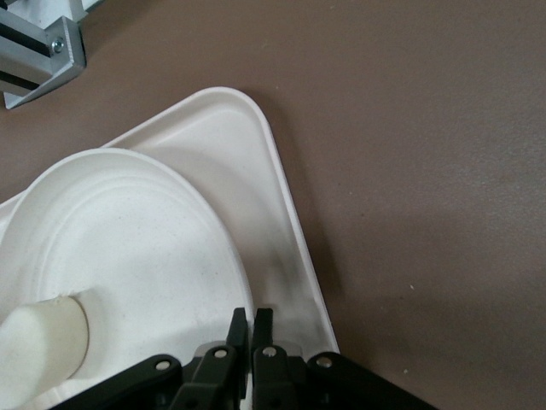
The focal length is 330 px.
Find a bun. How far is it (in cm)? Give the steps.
Location: (43, 342)
Opposite edges: (44, 301), (44, 391)
Size in pixels = 391 - 301 = 90 px
Physical size ≈ 5.0 cm
Depth = focal length · physical size / size in pixels = 330 · 5.0 / 90 = 18.3 cm
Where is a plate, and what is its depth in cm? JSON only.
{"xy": [129, 239], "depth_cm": 19.5}
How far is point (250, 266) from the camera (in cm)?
17.2
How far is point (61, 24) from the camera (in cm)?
22.9
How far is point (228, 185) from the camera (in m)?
0.178
